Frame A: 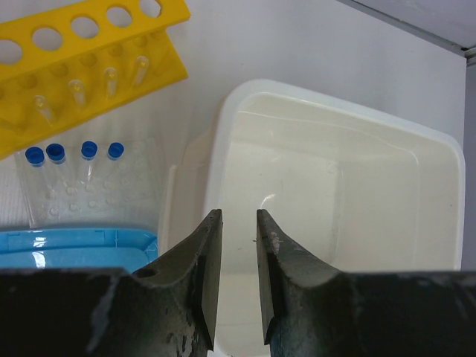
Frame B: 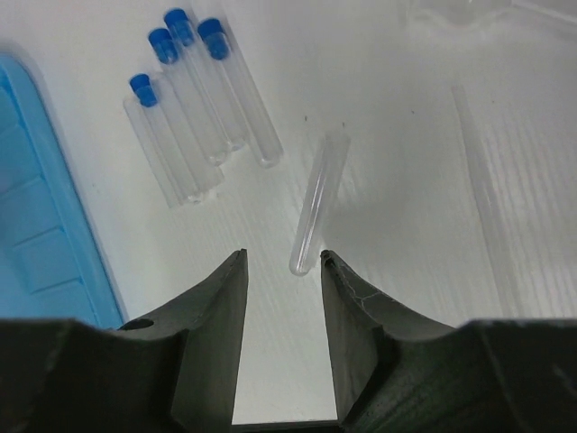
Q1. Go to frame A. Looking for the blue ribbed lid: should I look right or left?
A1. left

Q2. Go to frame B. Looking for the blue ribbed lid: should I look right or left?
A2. left

